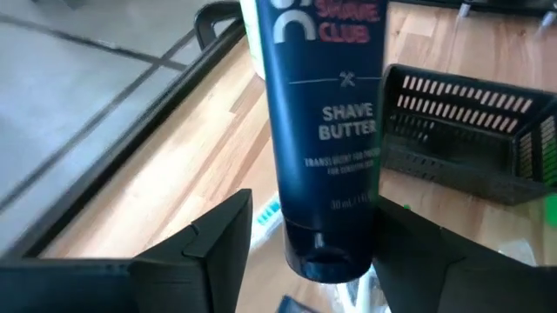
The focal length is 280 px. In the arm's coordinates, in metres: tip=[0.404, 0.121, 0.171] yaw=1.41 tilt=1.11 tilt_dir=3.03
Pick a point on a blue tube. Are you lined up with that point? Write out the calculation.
Blue tube: at (322, 34)
Where the gripper would land if it went straight down: (306, 208)
Offset right in the image ≈ 0.005 m
Offset up in the image ≈ 0.000 m
Image right, in the arm's axes = (cos(yaw), sin(yaw)) = (cos(1.41), sin(1.41)) = (0.160, 0.987)
Image up, in the arm's axes = (-sin(yaw), cos(yaw)) = (-0.987, 0.160)
Move = offset right × image right + offset up × image up = 0.005 × (0.160, 0.987) + 0.000 × (-0.987, 0.160) = (0.001, 0.005) m
Goal = tip + move = (0.404, 0.121) + (0.001, 0.005) = (0.405, 0.126) m
Length of the move = √(0.001² + 0.005²) = 0.005 m
Lined up (within 0.02 m)? 0.005 < 0.02, so yes
